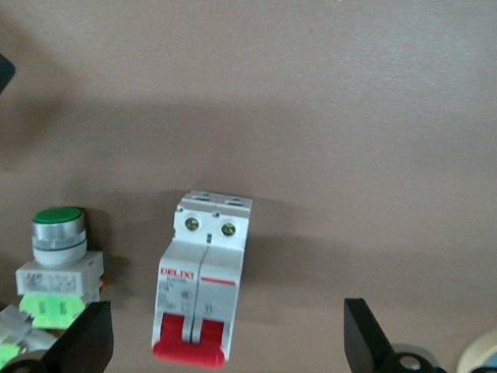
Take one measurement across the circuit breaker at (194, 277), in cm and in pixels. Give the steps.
Real size: about 3.6 cm
Edges: (157, 272), (239, 284)
Size in pixels = sqrt((239 - 157)^2 + (284 - 272)^2) = 83 px
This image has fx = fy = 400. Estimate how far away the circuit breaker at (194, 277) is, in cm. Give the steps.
Depth = focal length * real size / size in pixels = 400 * 3.6 / 83 = 17.3 cm
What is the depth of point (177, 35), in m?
0.214
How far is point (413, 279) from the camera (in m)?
0.235
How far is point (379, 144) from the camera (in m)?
0.221
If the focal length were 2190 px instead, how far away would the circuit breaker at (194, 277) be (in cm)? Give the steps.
Depth = focal length * real size / size in pixels = 2190 * 3.6 / 83 = 95.0 cm
